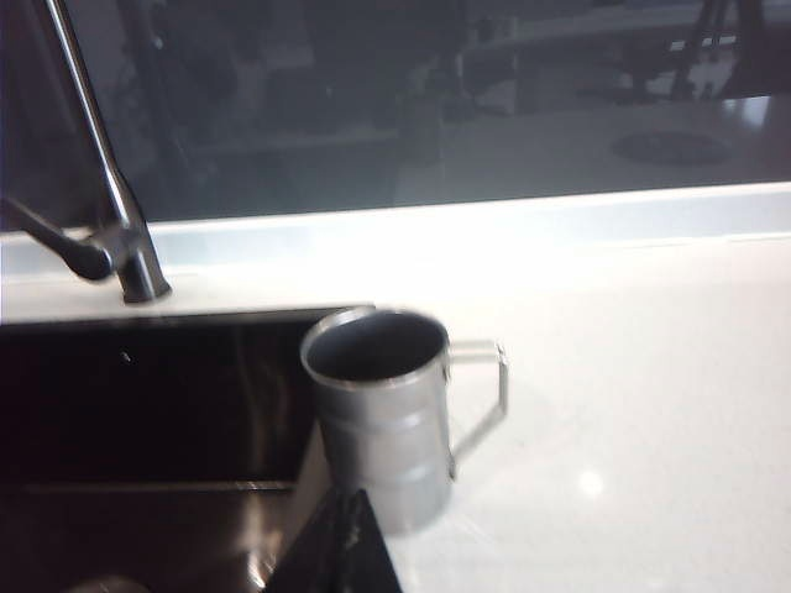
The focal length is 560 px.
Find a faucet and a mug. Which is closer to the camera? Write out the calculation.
Faucet: at (119, 247), depth ≈ 53.0 cm
Mug: at (377, 363), depth ≈ 32.4 cm
Depths: 32.4 < 53.0
Closer to the camera: mug
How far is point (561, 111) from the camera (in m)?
0.56
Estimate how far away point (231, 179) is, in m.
0.61
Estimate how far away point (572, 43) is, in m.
0.53
